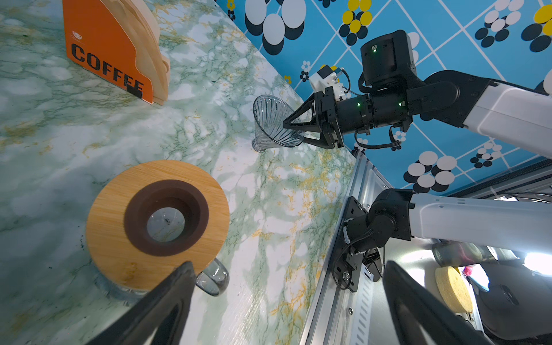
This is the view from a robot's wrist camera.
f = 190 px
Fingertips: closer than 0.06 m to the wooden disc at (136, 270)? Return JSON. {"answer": false}
